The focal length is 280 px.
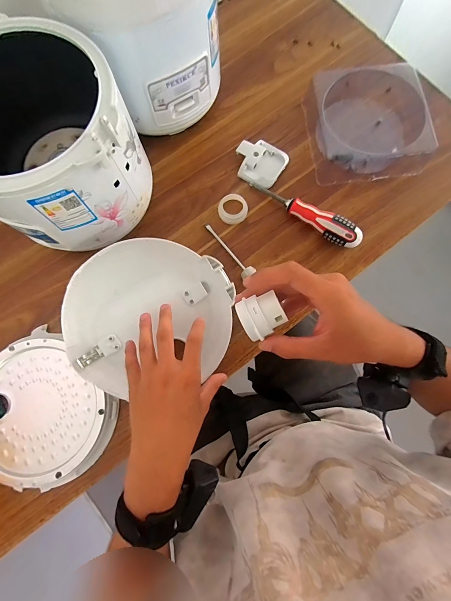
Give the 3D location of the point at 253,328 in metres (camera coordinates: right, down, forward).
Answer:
(0.024, 0.024, 0.237)

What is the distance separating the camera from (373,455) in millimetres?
315

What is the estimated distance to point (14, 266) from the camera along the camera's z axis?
1.427ft

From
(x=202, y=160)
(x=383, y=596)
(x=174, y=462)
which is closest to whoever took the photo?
(x=383, y=596)

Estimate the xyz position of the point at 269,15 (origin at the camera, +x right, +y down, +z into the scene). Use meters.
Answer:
(0.083, -0.541, 0.529)

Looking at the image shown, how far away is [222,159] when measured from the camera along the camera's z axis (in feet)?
1.524

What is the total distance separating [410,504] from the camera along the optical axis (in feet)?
0.741

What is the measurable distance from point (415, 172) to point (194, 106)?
367mm

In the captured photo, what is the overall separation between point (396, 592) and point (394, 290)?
145.1 centimetres

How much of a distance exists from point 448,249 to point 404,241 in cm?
18.1

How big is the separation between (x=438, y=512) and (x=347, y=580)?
8.6 centimetres

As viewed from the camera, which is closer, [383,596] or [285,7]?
[383,596]

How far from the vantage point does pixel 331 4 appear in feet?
1.755

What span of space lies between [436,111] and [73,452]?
2.507ft

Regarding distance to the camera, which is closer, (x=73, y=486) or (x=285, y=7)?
(x=73, y=486)

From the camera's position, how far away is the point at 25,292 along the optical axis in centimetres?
42.2

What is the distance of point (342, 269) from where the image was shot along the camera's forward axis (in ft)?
1.385

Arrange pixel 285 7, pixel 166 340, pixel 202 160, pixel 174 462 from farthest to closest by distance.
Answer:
pixel 285 7, pixel 202 160, pixel 166 340, pixel 174 462

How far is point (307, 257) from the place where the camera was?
42.6 centimetres

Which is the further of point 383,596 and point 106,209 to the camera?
point 106,209

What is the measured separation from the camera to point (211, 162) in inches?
18.30

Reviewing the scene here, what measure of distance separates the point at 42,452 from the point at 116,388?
0.132m

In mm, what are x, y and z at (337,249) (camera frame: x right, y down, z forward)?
(170, -77, 423)
